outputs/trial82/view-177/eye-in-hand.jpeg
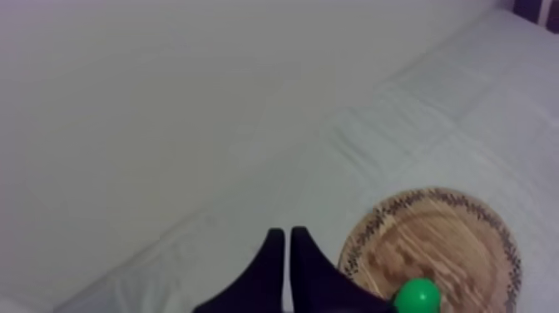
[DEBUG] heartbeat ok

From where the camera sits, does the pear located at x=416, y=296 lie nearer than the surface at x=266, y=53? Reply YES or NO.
YES
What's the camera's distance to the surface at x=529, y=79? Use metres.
0.686 metres
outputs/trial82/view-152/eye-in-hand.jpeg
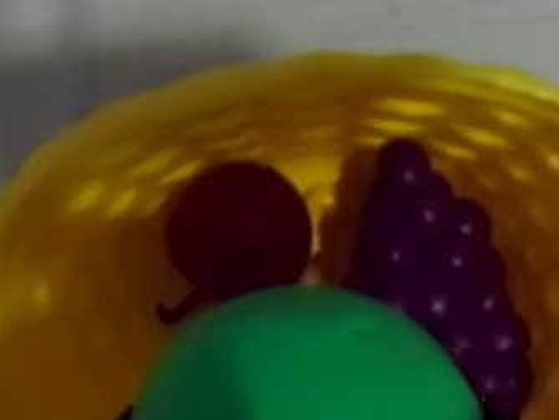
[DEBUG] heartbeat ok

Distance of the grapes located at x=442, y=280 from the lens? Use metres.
0.216 metres
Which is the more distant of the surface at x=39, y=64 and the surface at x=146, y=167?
the surface at x=39, y=64
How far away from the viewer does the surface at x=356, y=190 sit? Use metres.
0.235 metres
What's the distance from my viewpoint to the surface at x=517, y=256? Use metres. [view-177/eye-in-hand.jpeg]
0.433 metres
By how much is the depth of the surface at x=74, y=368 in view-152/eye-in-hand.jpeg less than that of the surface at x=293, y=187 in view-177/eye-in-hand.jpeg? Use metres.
0.469 metres
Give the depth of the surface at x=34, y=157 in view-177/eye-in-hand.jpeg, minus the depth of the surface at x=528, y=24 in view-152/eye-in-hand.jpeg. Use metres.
0.159 metres
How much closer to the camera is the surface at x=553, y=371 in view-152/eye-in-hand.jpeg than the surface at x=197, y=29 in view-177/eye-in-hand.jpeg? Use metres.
0.280 metres
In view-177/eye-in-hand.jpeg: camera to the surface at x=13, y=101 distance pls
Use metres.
0.356 metres
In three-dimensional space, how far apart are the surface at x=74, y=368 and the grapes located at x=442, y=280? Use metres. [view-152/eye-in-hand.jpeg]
0.128 metres
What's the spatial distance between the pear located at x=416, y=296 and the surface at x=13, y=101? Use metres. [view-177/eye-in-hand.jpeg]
0.678 metres
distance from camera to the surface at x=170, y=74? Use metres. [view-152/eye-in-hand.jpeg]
0.259 metres
